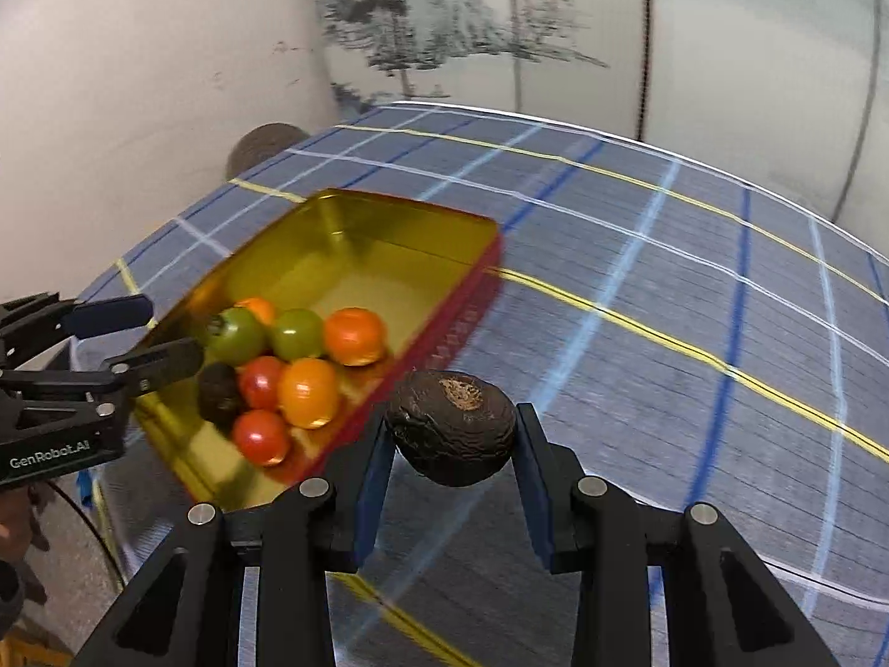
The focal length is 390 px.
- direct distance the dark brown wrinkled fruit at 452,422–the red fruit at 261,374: 0.15 m
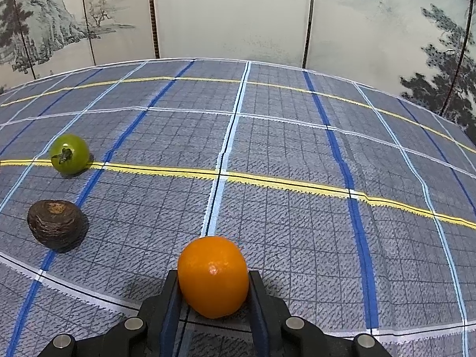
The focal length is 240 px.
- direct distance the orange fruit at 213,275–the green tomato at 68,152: 0.16 m
